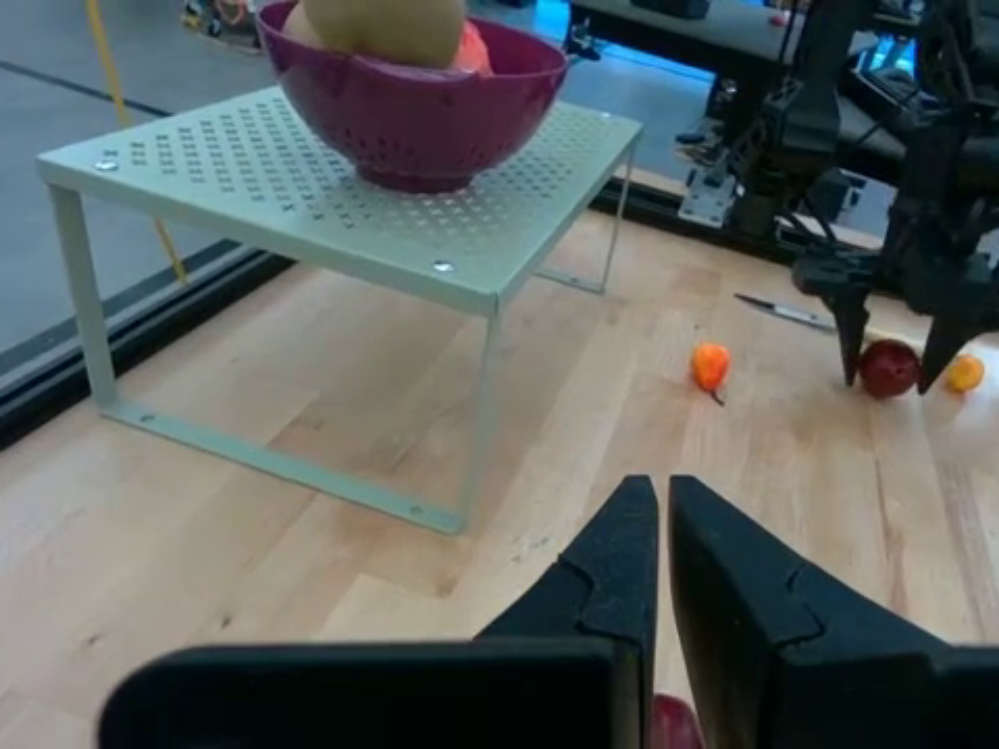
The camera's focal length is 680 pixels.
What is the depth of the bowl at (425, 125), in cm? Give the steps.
Physical size ~ 12.1 cm
Opposite edges: (283, 91), (544, 115)
Size in the image = sqrt((544 - 283)**2 + (115 - 91)**2) = 262 px
Depth = focal length * physical size / size in the image = 680 * 12.1 / 262 = 31.4 cm
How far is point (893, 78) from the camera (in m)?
1.144
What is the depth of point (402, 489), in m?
0.390
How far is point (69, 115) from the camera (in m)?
2.617
